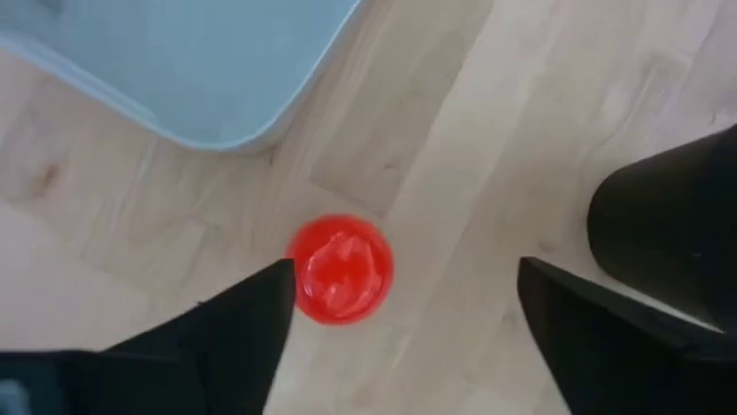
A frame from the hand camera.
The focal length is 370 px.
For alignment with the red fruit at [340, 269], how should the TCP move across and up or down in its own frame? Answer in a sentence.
The in-plane displacement from the gripper axis to the red fruit at [340, 269] amounts to 2.4 centimeters left and 2.8 centimeters down.

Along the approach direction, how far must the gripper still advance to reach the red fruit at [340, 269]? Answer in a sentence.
In the gripper's forward direction, the gap from the tips to the red fruit at [340, 269] measures 5.1 centimeters.

